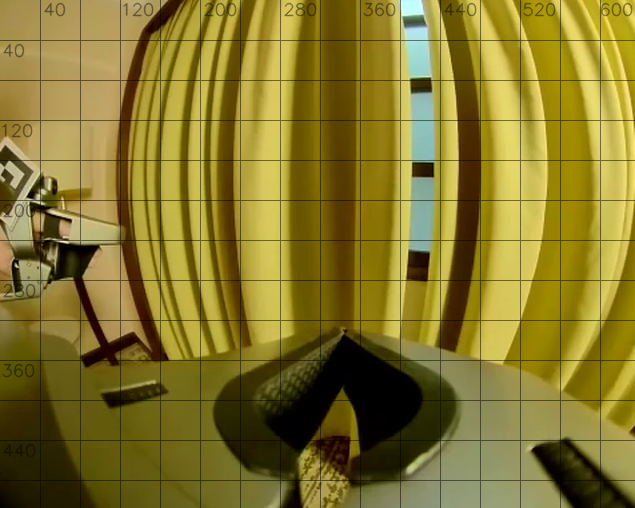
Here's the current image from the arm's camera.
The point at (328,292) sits 55.9 cm from the camera.
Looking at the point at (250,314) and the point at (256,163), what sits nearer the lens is the point at (256,163).
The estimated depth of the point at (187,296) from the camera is 80.7 cm.
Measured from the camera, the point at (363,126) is 32.9 cm away.
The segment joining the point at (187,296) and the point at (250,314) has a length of 41.3 cm.
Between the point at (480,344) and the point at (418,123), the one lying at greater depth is the point at (418,123).
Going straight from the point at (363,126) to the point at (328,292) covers 42.4 cm.
